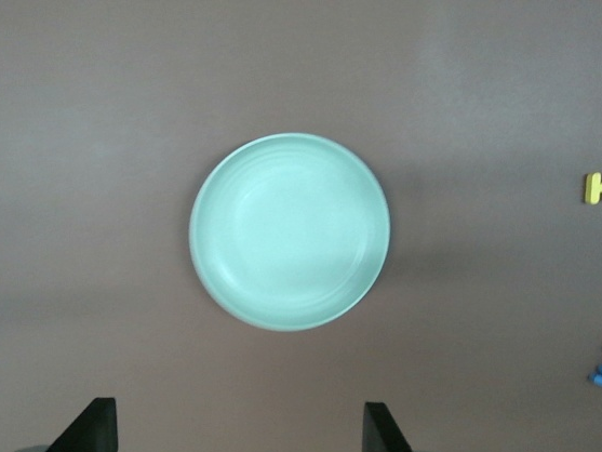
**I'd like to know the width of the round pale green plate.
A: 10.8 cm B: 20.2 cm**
B

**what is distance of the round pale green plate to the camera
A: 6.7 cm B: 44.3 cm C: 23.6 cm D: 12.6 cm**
B

